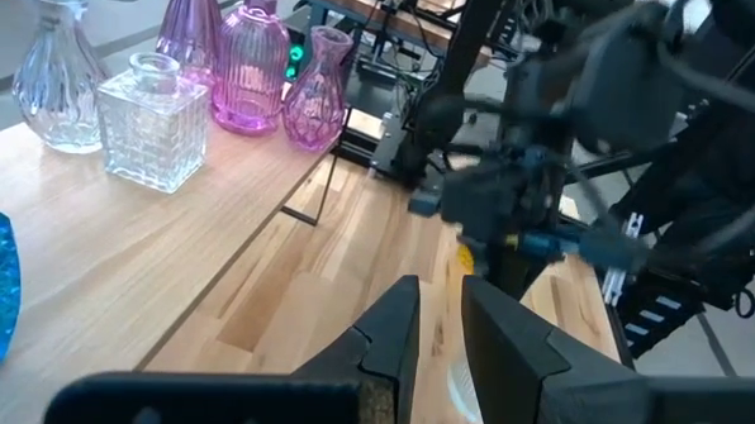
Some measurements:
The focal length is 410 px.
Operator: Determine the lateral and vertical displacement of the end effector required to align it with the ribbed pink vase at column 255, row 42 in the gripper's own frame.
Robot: left: 14.1 centimeters, up: 8.1 centimeters
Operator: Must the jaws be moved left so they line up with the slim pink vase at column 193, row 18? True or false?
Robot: true
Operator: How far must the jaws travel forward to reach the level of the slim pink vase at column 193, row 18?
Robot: 30.3 centimeters
